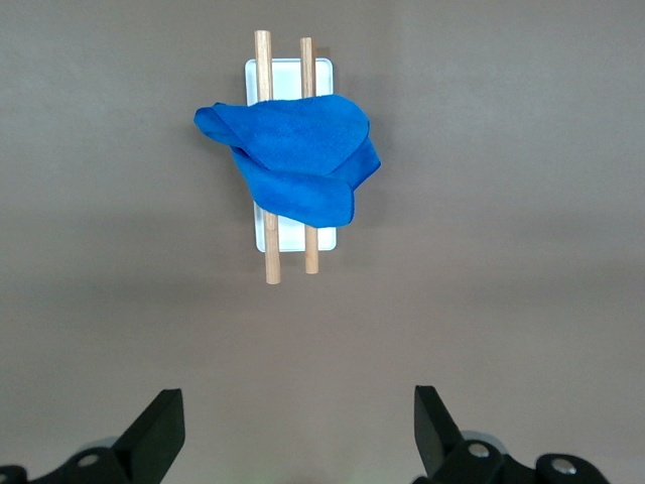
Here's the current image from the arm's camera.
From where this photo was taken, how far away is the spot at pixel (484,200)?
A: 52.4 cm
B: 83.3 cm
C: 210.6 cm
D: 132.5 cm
A
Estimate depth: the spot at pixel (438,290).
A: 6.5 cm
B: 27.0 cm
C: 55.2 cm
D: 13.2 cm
C
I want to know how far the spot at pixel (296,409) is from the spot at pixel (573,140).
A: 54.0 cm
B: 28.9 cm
A
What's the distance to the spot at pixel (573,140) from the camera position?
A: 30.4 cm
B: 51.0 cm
B
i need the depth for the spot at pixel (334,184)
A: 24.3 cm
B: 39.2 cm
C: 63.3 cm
B
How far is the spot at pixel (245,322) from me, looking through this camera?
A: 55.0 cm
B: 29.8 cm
A
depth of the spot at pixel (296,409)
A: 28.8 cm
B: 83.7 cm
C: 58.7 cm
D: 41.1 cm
C
